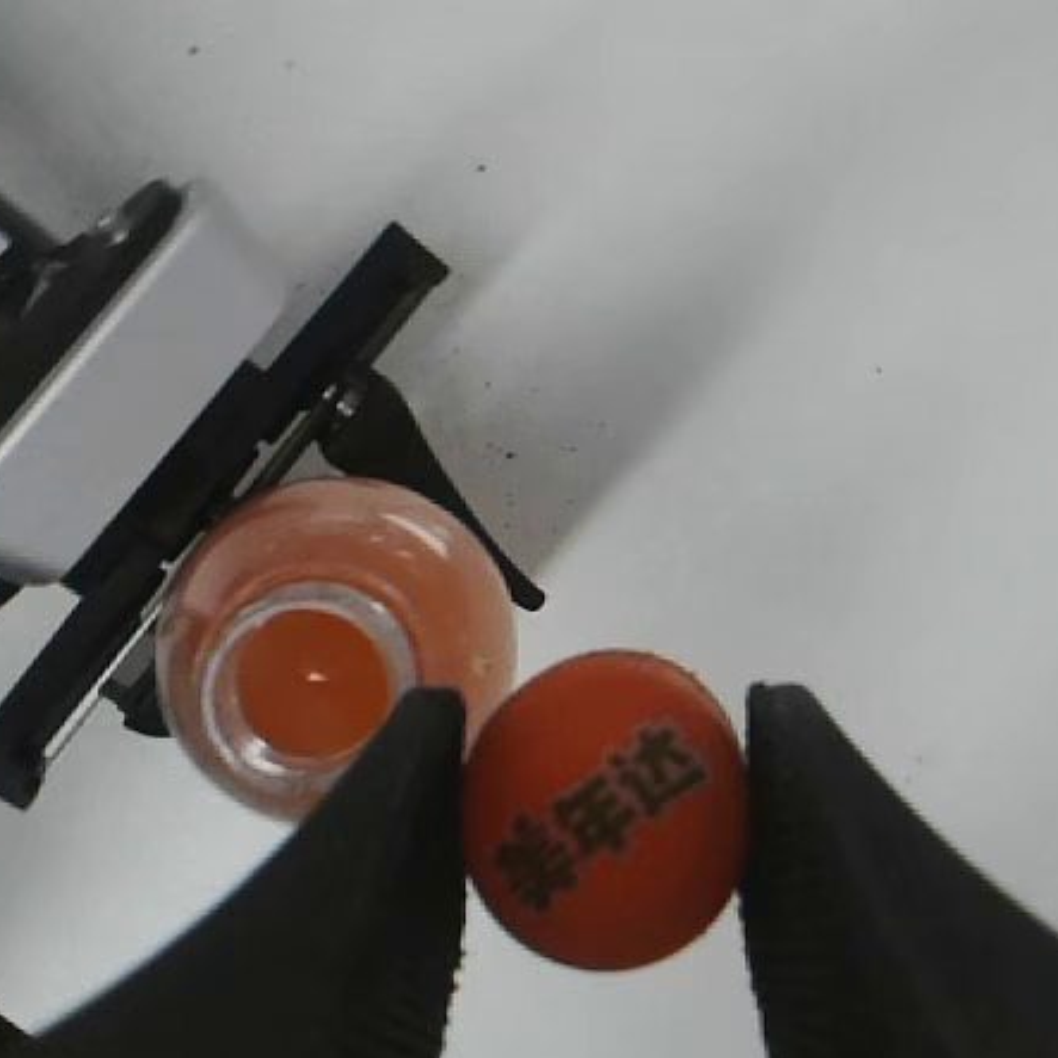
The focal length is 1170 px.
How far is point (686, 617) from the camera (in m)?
0.391
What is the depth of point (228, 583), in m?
0.175
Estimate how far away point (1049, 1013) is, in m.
0.067
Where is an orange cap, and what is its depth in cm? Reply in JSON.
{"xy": [605, 806], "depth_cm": 10.5}
